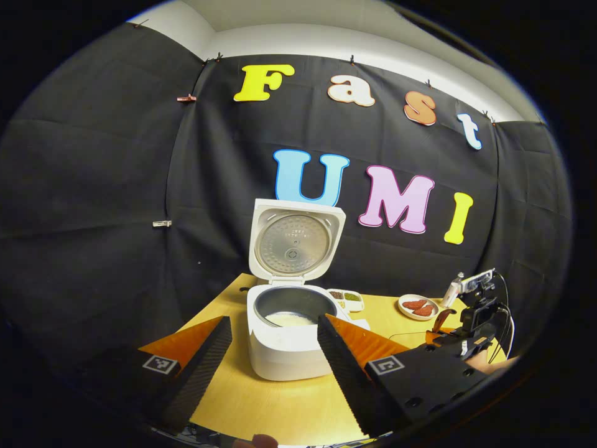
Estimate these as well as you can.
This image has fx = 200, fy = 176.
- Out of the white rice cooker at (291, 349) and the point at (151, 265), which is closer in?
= white rice cooker at (291, 349)
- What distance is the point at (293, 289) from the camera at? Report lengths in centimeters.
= 52.9
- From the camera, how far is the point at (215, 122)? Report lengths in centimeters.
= 78.0
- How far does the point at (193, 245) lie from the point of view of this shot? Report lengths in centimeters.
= 87.8
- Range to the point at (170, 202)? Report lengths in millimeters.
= 798
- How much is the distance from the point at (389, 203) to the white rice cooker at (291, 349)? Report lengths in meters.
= 0.780
